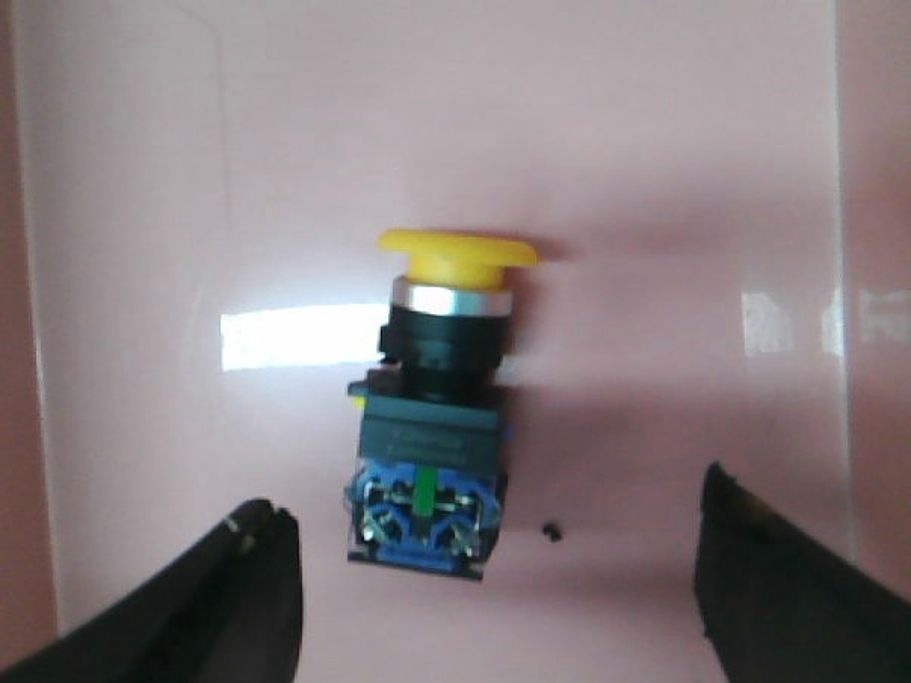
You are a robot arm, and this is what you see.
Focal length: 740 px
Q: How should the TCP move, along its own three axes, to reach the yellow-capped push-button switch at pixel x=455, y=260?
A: Left 0.3in / up 1.2in / forward 2.5in.
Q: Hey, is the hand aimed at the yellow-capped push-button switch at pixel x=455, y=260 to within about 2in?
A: Yes.
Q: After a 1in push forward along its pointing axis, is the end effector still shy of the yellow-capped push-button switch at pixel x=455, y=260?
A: Yes.
